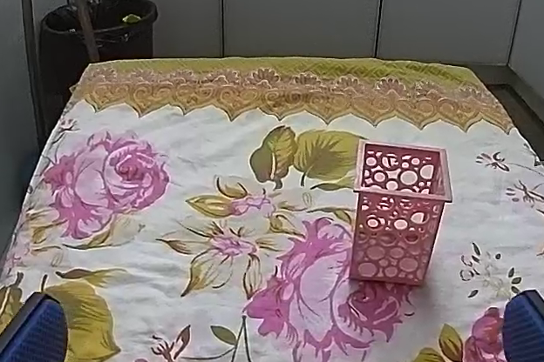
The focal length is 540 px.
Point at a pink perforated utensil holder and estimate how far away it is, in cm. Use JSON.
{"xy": [416, 203], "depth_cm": 41.0}
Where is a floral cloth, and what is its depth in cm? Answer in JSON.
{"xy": [188, 231], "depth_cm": 50.8}
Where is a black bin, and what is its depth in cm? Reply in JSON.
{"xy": [120, 37], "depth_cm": 101.1}
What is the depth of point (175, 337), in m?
0.400
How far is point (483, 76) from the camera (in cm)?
149.1
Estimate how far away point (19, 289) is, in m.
0.421
